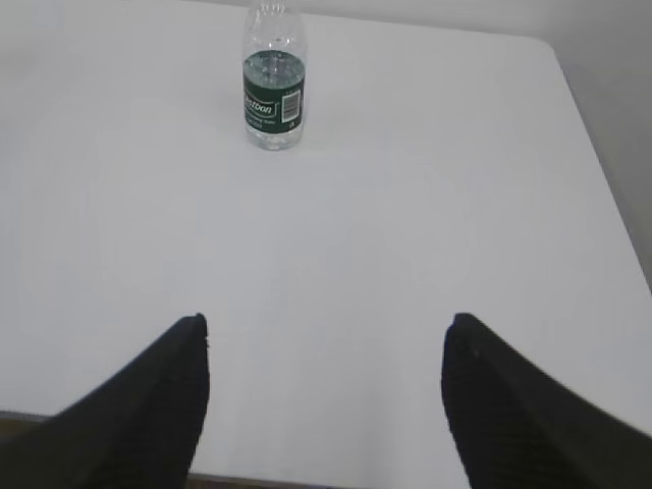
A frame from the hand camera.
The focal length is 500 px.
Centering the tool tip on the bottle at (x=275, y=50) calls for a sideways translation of 1.4 inches to the left.
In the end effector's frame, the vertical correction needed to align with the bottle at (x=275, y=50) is 1.3 inches up.
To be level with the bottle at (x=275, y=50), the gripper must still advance 14.1 inches.
